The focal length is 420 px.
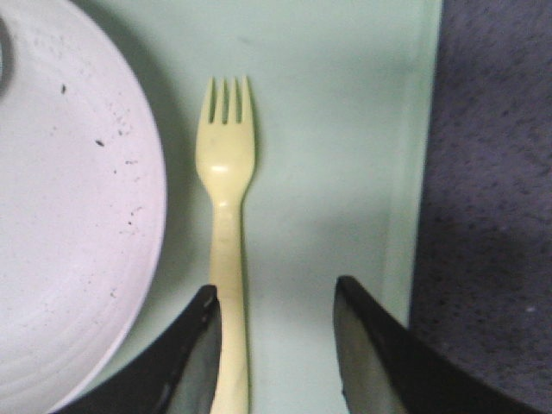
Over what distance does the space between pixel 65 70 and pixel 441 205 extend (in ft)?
0.57

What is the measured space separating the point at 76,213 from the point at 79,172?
18 mm

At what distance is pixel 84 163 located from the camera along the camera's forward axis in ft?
0.62

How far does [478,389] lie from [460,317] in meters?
0.13

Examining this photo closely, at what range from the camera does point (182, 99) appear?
0.19m

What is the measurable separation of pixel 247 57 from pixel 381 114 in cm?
6.5

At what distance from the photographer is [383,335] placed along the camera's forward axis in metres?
0.08

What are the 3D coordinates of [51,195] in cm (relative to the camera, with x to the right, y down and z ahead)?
(-9.9, -0.1, 19.1)

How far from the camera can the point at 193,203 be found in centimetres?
18.9

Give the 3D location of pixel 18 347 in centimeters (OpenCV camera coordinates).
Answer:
(-11.1, 6.5, 18.6)

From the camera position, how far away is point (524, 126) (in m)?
0.18

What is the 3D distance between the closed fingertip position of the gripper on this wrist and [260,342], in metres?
0.07

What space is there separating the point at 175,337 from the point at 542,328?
6.44 inches

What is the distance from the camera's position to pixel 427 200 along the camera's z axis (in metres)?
0.18

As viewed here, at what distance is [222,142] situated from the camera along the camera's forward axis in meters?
0.18

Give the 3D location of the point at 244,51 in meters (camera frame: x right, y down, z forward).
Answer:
(-0.013, -0.065, 0.191)

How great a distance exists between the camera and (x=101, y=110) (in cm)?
18.9

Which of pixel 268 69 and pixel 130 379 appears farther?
pixel 268 69

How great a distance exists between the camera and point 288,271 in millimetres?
184

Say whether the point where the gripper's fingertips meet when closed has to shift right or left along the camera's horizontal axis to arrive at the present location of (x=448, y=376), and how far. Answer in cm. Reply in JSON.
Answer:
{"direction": "right", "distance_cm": 2.5}

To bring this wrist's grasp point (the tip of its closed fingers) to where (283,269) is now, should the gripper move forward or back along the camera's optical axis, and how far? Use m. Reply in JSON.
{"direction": "forward", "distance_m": 0.067}

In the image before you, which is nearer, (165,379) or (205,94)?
(165,379)

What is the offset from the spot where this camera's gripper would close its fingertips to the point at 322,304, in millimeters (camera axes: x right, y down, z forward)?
(18, 14, 65)
